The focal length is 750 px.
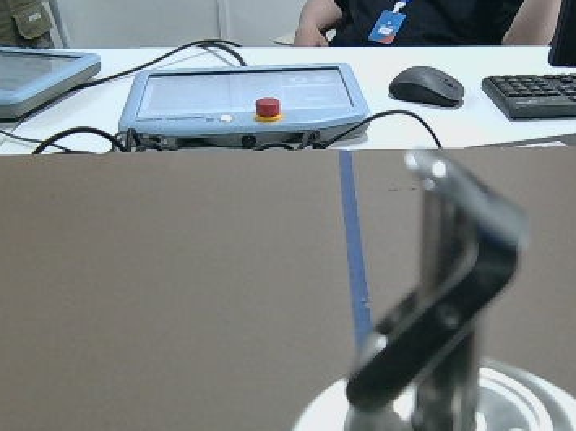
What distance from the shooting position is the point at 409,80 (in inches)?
40.69

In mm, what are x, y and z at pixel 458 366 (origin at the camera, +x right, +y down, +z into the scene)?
(27, 24, 118)

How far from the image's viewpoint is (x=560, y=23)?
2.249 ft

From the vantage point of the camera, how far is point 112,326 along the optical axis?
0.42 m

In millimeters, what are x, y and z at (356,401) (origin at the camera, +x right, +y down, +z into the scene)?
(11, 29, 118)

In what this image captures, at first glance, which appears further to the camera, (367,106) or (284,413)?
(367,106)

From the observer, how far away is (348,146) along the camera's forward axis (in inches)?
35.20

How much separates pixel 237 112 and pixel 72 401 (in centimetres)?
59.0

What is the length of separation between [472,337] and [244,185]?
0.46 metres

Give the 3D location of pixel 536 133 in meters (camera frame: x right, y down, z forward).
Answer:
(0.312, -0.104, 0.919)

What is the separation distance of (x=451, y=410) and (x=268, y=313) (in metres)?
0.30

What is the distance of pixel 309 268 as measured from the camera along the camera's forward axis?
0.47m

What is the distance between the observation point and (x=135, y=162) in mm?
611

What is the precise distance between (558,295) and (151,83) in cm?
72.1

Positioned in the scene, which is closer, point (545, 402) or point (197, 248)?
point (545, 402)

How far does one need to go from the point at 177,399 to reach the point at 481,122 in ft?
2.28

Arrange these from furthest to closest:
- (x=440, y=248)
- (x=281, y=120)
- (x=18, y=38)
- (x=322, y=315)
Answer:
(x=18, y=38) > (x=281, y=120) > (x=322, y=315) > (x=440, y=248)

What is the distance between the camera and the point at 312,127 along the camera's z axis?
879 mm

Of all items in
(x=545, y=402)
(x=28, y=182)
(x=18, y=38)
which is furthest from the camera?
(x=18, y=38)

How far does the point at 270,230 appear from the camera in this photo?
0.51m

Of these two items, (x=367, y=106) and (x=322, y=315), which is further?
(x=367, y=106)

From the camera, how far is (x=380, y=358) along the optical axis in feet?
0.36
